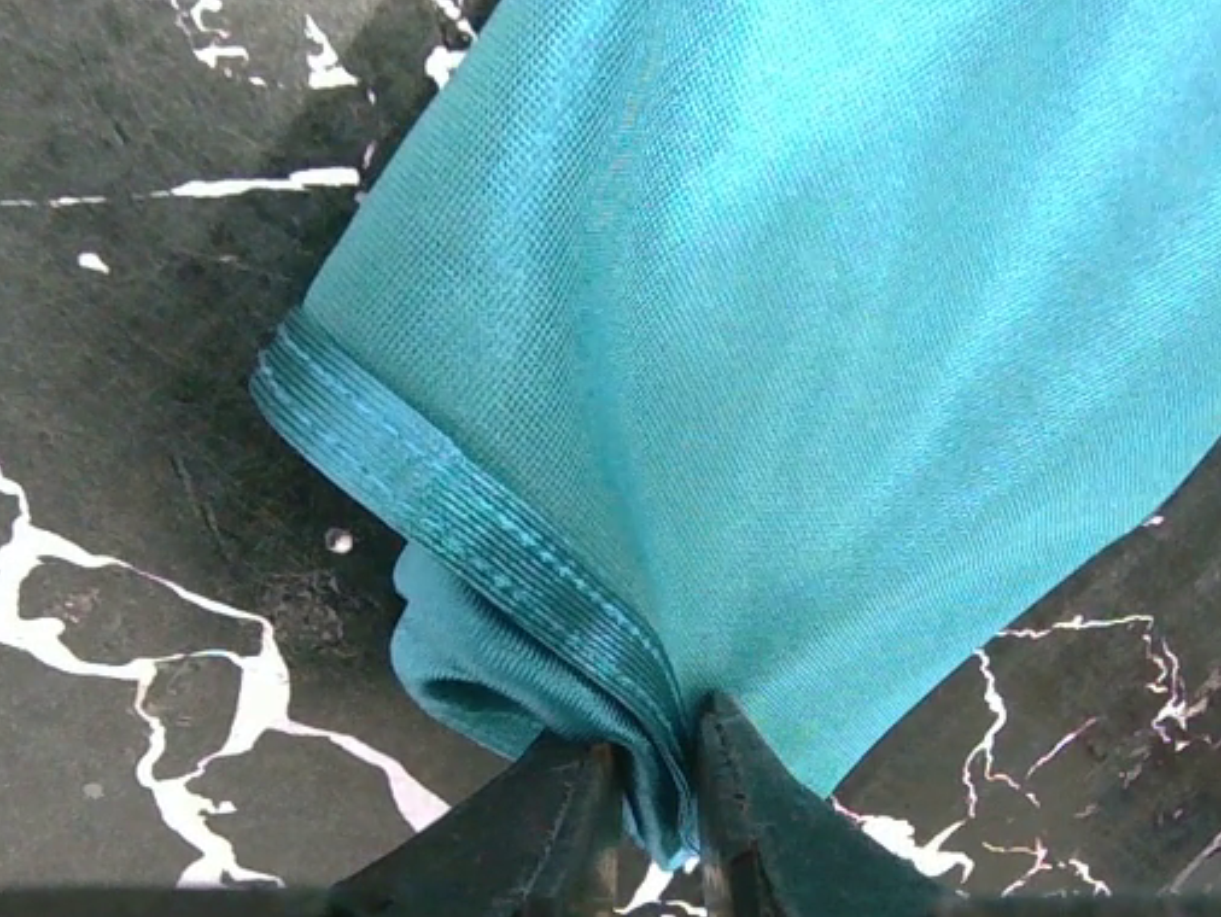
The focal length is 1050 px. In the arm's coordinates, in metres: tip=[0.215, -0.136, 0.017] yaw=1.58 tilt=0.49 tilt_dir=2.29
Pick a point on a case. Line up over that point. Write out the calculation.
Case: at (922, 305)
Going straight down, the gripper lands at: (643, 685)
Gap right in the picture ≈ 0.031 m
Gap up in the picture ≈ 0.058 m
Picture right, in the arm's axes = (cos(yaw), sin(yaw)) = (cos(1.58), sin(1.58)) = (-0.009, 1.000)
Picture up, in the arm's axes = (-sin(yaw), cos(yaw)) = (-1.000, -0.009)
Move = gap right × picture right + gap up × picture up = 0.031 × (-0.009, 1.000) + 0.058 × (-1.000, -0.009) = (-0.058, 0.030) m
Target = tip + move = (0.215, -0.136) + (-0.058, 0.030) = (0.157, -0.106) m
Distance to move = √((-0.058)² + 0.030²) = 0.065 m
Lined up to begin with (within 0.02 m)? 0.065 ≥ 0.02, so no
